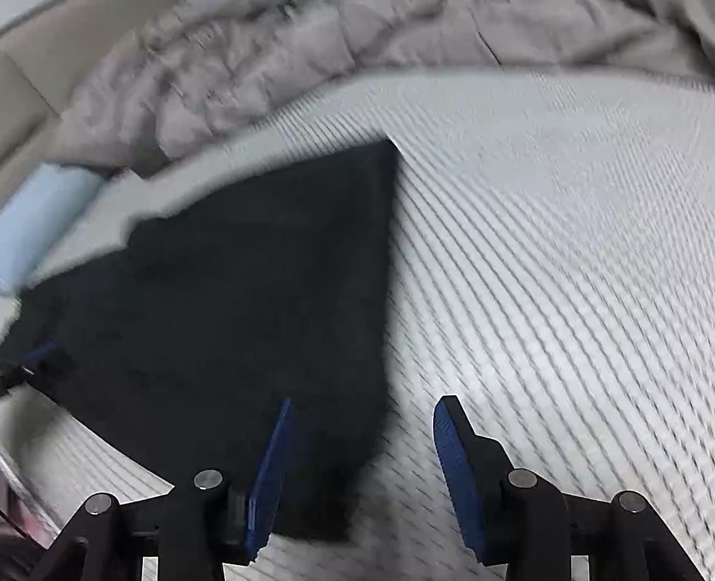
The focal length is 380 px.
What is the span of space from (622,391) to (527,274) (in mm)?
86

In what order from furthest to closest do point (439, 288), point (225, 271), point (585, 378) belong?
point (225, 271), point (439, 288), point (585, 378)

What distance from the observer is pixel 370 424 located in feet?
0.576

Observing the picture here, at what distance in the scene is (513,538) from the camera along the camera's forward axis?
0.061 m

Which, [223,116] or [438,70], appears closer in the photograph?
[438,70]

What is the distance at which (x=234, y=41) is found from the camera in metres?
0.690

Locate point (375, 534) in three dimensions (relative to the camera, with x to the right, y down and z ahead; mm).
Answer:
(8, 105, 142)

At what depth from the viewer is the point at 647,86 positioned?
0.987 ft

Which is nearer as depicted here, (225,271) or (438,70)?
(225,271)

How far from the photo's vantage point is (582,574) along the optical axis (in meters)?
0.100

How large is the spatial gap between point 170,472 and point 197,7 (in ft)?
3.207

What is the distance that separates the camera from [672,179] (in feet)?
0.681

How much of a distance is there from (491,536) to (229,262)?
25.7 centimetres

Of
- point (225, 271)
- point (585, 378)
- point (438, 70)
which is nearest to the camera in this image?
point (585, 378)

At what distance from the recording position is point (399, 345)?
0.663 feet

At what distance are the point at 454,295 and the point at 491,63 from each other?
1.309 ft

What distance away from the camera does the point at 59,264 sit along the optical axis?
58.4cm

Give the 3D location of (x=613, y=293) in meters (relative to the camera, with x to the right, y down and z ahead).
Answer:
(0.139, 0.000, 0.175)

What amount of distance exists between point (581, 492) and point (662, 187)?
22.3cm

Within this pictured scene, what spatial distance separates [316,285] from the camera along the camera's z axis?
0.775 ft

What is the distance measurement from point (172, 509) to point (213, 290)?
21.4 cm

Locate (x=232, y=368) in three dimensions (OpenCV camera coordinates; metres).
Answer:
(-0.074, 0.046, 0.215)

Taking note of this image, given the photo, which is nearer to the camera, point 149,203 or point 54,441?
point 54,441
